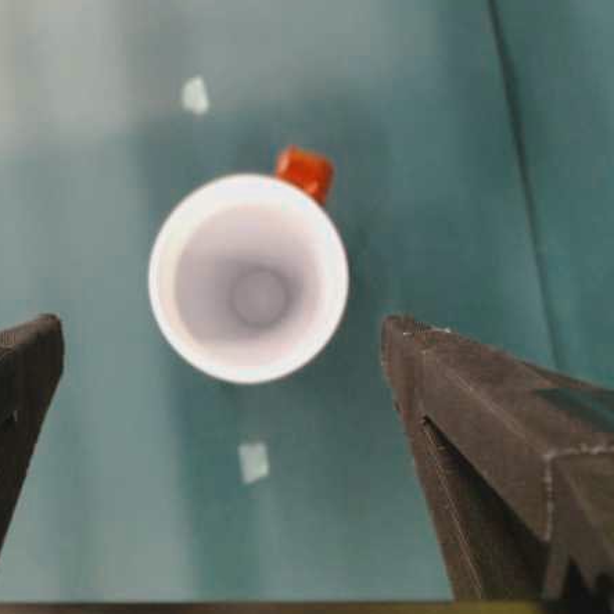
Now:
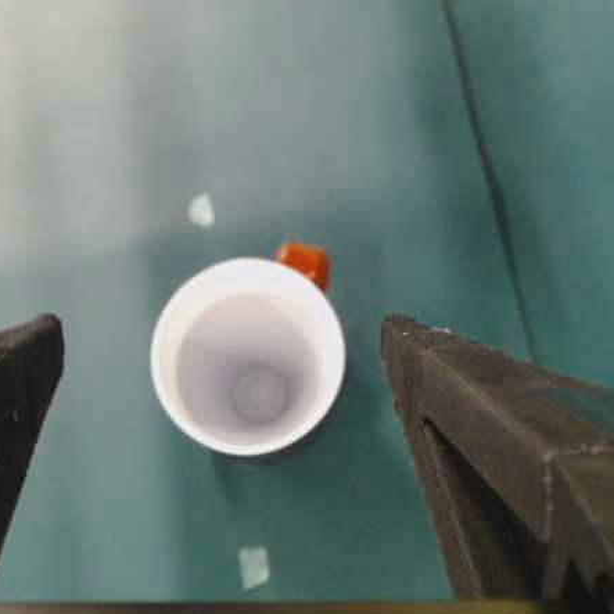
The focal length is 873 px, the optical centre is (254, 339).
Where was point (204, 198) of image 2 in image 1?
[198, 82]
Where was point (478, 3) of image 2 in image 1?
out of view
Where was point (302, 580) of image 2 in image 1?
[300, 476]
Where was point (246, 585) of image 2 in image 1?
[246, 479]
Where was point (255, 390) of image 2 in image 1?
[254, 291]
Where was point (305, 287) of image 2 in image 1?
[306, 205]
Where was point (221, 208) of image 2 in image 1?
[216, 95]
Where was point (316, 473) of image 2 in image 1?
[314, 372]
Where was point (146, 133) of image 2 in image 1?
[133, 7]
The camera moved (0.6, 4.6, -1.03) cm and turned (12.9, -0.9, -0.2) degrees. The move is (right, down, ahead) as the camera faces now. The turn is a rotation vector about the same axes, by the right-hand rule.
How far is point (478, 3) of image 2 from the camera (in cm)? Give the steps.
Match in image 1: out of view, so can't triangulate
Depth by eye ≈ 48.6 cm
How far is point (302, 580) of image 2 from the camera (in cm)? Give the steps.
Match in image 1: (300, 476)
Lens distortion: small
Corrected for the turn = (300, 476) rotated by (-12.9, 0.9, 0.2) degrees = (316, 689)
Disparity in y = 689 − 580 = 109 px
Pixels from centre = 689 − 339 = 350 px
Depth = (focal length × move down − pixels from centre × move ahead) / disparity = (873 × 4.6 − 350 × (-1.03)) / 109 = (4015.8 − (-360.5)) / 109 = 4376.3 / 109 = 40.1 cm
